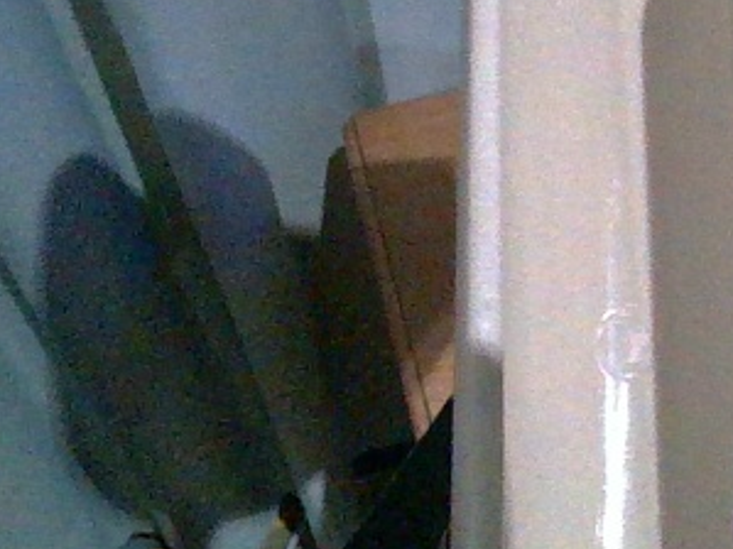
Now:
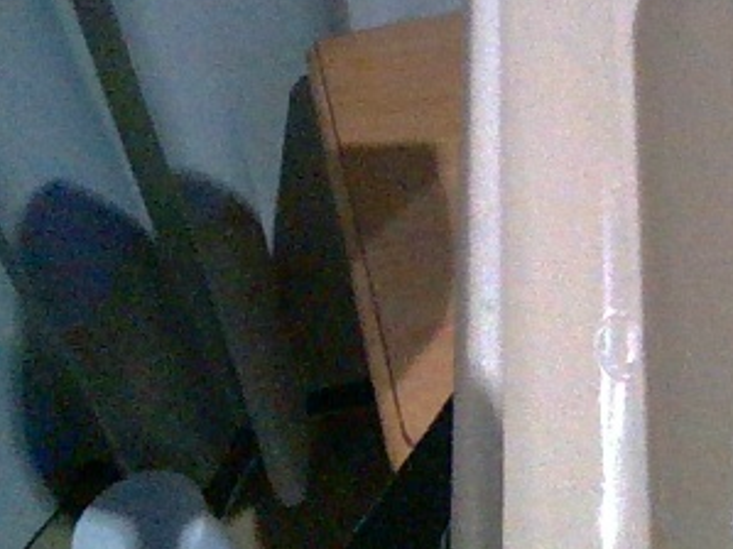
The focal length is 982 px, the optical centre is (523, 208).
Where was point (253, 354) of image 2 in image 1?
[299, 429]
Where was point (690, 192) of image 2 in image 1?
moved
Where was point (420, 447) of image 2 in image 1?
on the gripper
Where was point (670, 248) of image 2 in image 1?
moved
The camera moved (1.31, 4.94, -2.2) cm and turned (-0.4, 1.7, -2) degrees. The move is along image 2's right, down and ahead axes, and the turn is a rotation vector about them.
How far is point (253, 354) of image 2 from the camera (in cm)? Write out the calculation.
Same point in image 1: (299, 429)
Lens distortion: small
Corrected for the turn = (299, 429) rotated by (0.4, -1.7, 2) degrees = (261, 415)
Disparity in y = 415 - 354 = 61 px
Pixels from centre = 415 - 208 = 207 px
Depth = (focal length × move down - pixels from centre × move ahead) / disparity = (982 × 4.94 - 207 × (-2.2)) / 61 = (4851.08 - (-455.4)) / 61 = 5306.48 / 61 = 87.0 cm
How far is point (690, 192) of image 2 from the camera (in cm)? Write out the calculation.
Same point in image 1: it moved, so can't triangulate
Depth ≈ 9.3 cm
